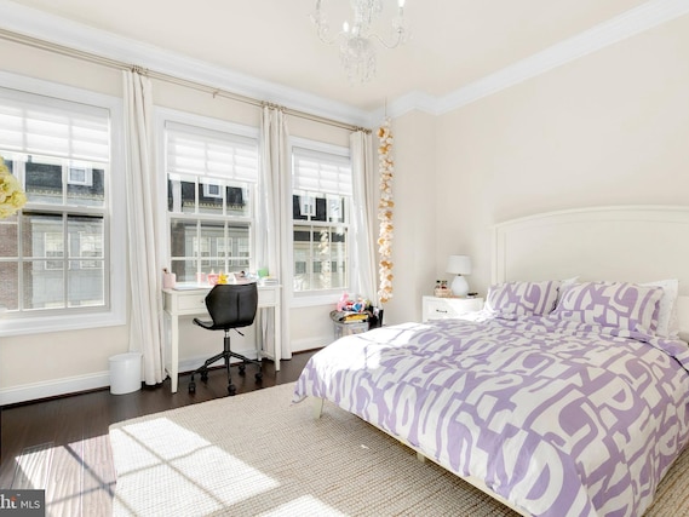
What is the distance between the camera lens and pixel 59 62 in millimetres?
3073

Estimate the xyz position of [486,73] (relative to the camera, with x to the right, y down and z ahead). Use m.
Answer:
(1.48, -1.94, 3.84)

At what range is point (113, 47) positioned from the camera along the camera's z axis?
323 centimetres

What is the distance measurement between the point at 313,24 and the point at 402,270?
2716 mm

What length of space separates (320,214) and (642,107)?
330 centimetres

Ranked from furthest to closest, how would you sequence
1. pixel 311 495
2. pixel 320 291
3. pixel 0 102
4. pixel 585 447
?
pixel 320 291
pixel 0 102
pixel 311 495
pixel 585 447

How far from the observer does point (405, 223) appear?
4.50 meters

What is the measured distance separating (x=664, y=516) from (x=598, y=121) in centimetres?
289

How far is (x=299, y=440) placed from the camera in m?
2.27

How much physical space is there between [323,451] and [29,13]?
3820mm

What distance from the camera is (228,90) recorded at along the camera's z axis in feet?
12.7

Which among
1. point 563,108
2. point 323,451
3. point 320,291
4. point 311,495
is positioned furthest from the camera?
point 320,291

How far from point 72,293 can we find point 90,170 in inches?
42.7

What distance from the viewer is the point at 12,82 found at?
2888mm

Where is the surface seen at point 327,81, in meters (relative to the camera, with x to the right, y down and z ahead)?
(-0.18, -1.91, 3.99)

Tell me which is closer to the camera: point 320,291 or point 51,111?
point 51,111

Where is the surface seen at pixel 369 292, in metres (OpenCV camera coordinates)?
(0.33, 0.44, 4.74)

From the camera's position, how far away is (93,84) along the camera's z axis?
3201 millimetres

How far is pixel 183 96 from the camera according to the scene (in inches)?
144

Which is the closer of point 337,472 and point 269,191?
point 337,472

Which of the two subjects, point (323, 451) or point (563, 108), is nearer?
point (323, 451)

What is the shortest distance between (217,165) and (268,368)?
217cm

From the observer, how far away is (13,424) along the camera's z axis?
2555mm
